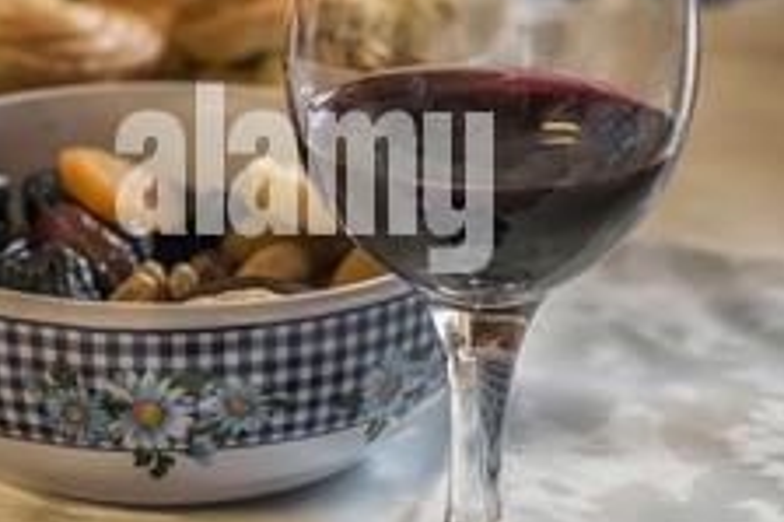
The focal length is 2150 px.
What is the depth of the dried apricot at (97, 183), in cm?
75.1
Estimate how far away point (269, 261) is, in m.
0.71
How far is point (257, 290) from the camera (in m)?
0.69
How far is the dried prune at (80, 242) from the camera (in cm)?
71.8
